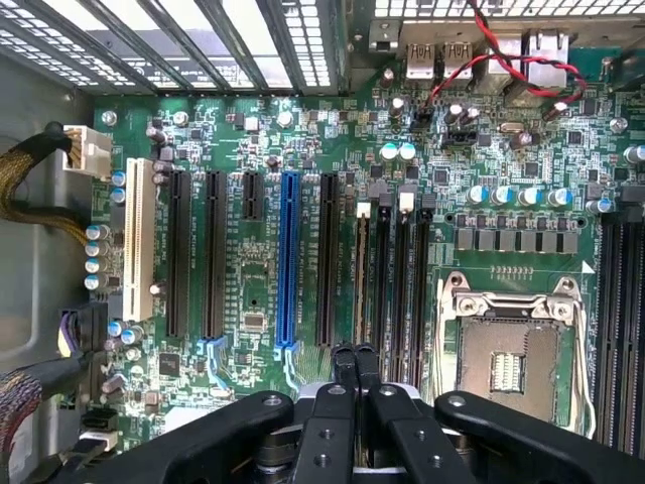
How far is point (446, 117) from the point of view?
203 mm

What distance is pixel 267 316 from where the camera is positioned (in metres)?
0.218

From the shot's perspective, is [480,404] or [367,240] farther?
[367,240]

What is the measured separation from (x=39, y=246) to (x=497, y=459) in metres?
0.219

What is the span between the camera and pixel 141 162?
206 millimetres

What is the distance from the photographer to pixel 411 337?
20.7 centimetres

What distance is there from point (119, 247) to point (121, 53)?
0.102m

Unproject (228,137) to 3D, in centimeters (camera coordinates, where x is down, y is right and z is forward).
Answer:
(-6.0, -5.1, 21.8)

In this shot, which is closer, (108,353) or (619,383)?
(619,383)

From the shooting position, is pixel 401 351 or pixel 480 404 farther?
pixel 401 351

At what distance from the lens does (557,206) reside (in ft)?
0.668

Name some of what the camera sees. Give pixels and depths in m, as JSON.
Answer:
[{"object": "empty processor socket", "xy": [509, 353], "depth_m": 0.205}, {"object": "ram", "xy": [362, 275], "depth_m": 0.208}, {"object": "motherboard", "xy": [253, 132], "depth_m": 0.216}]

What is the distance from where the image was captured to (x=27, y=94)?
190 mm

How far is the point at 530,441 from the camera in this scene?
0.084 meters

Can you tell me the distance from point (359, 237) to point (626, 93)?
0.510 ft

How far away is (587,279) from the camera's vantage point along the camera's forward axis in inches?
7.97

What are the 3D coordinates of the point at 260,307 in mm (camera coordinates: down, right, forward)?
(33, -34, 218)

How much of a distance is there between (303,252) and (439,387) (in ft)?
0.331
